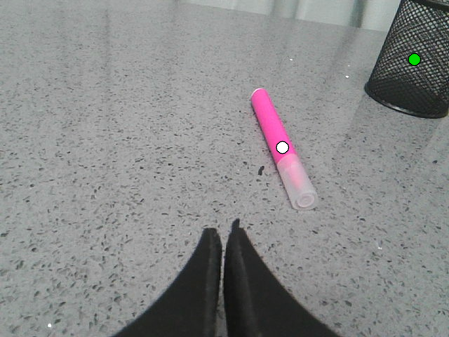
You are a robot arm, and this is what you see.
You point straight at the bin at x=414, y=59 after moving 17.3 cm right and 4.2 cm up.
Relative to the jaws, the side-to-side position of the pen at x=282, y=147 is 4.0 cm right.
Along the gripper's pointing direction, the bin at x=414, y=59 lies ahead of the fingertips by 22.3 cm.
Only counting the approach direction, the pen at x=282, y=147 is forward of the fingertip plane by 11.6 cm.
